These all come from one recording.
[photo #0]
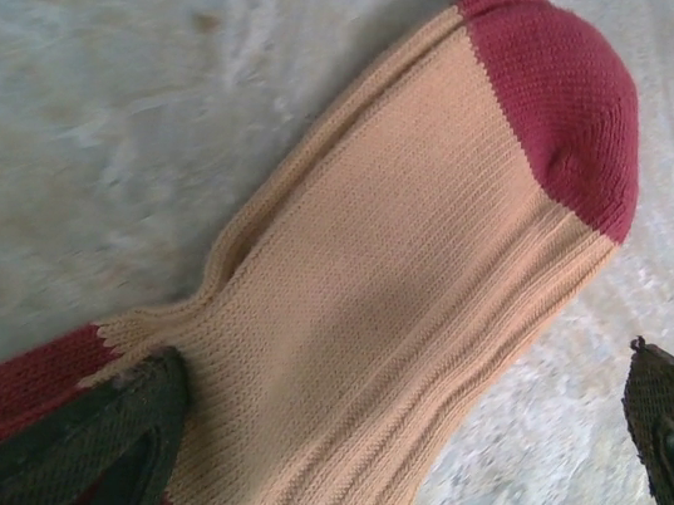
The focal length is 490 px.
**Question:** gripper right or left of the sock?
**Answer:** left

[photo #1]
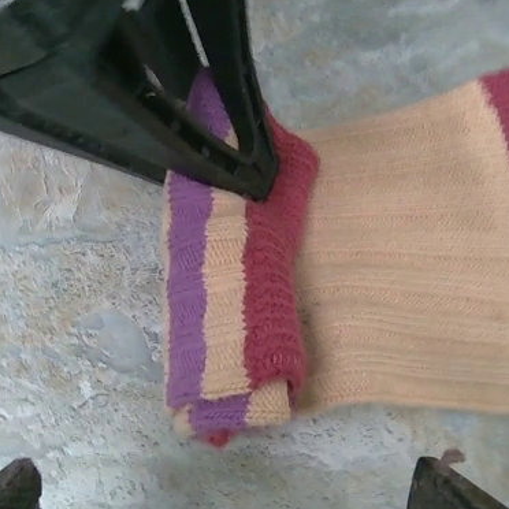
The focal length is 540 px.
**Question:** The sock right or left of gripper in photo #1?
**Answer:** right

